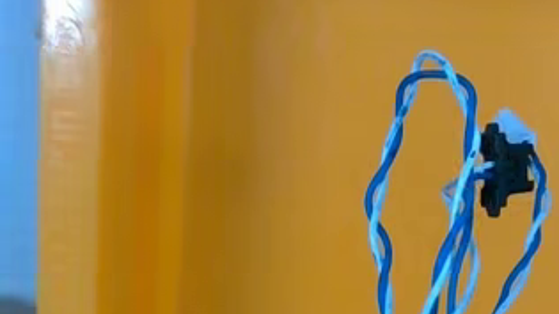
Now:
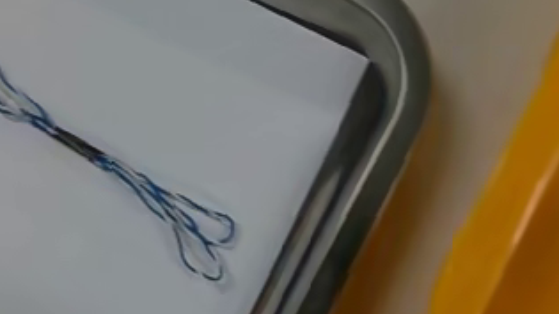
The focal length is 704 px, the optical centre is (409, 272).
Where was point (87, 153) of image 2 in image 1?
out of view
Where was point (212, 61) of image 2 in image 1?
out of view
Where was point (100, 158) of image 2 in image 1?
out of view
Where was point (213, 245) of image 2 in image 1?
out of view
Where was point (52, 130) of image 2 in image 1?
out of view
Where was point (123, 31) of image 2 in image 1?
out of view
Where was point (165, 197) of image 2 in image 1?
out of view
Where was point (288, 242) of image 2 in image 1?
out of view
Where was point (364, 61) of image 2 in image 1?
out of view
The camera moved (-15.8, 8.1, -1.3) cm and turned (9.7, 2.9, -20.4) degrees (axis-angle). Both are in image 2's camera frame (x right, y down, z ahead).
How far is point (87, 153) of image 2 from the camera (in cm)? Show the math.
Same point in image 1: out of view, so can't triangulate
Depth by eye ≈ 24.8 cm
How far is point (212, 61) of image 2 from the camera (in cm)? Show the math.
Same point in image 1: out of view, so can't triangulate
Depth by eye ≈ 24.9 cm
